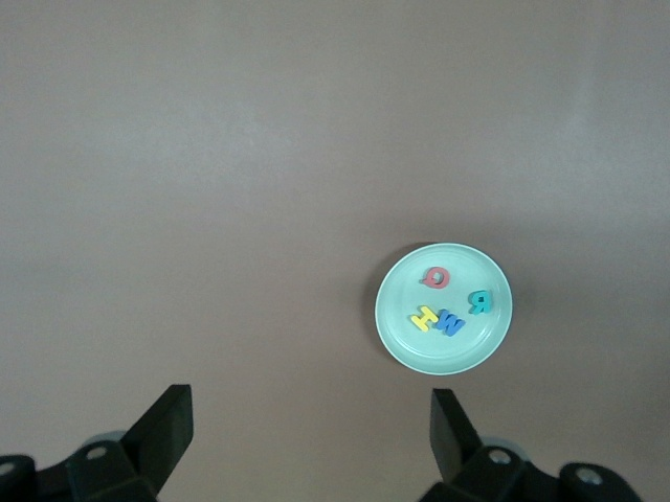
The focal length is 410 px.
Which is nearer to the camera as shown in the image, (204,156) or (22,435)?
(204,156)

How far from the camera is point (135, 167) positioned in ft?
1.884

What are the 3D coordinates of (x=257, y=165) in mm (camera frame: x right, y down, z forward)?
(-115, -127, 575)

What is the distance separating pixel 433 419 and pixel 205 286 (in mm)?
513

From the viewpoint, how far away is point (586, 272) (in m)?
0.603

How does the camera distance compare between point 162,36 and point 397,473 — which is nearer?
point 162,36

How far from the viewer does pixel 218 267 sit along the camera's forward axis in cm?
60.0

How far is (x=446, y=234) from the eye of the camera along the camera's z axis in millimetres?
593

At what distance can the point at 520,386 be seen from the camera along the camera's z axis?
2.079 feet

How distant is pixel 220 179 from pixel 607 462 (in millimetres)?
759

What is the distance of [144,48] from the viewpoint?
21.53 inches

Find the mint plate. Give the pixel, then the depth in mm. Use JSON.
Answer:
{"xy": [461, 361], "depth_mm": 608}

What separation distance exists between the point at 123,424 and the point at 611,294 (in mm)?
788

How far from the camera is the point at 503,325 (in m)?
0.594

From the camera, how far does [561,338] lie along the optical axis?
2.035 ft

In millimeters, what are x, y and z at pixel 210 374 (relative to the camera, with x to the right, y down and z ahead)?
(-198, 186, 630)

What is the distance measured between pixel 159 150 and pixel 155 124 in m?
0.034

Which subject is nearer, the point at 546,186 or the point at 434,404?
the point at 434,404
